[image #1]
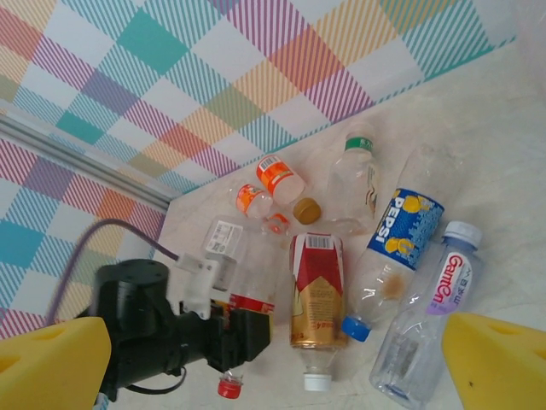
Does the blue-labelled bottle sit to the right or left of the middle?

Right

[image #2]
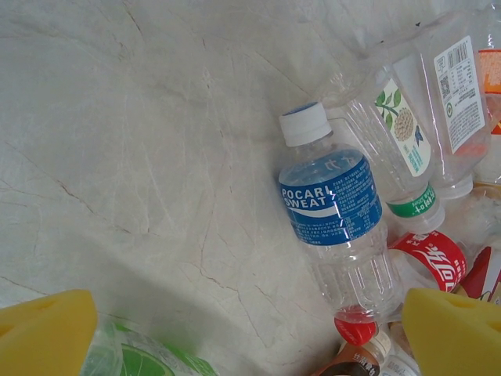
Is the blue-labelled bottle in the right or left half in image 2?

Right

